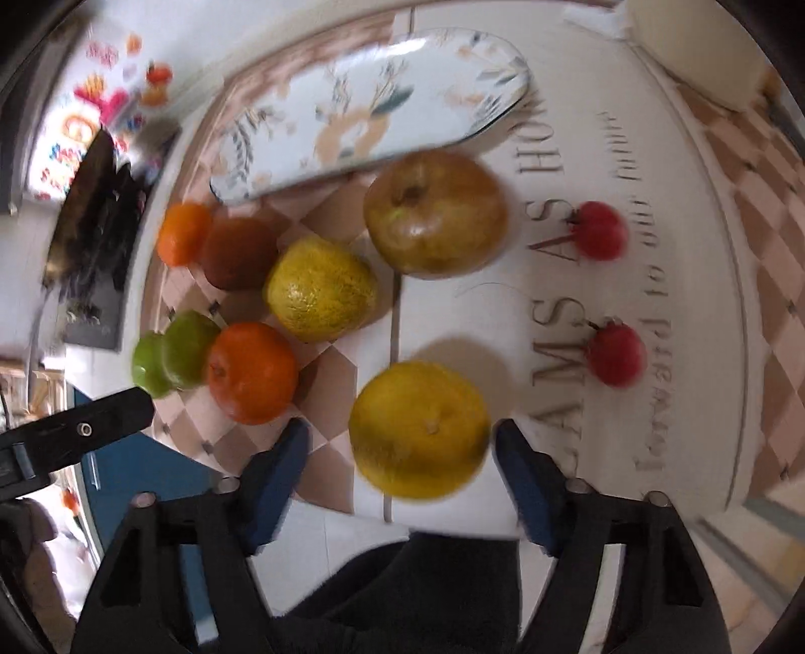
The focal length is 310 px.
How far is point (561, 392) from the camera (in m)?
0.127
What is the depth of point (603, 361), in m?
0.104
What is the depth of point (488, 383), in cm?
13.8
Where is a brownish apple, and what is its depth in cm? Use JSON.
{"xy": [434, 212], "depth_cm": 10.7}
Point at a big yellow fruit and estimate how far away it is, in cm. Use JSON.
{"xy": [320, 292], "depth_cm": 12.8}
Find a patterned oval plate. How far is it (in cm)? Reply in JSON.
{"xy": [428, 89], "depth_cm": 15.6}
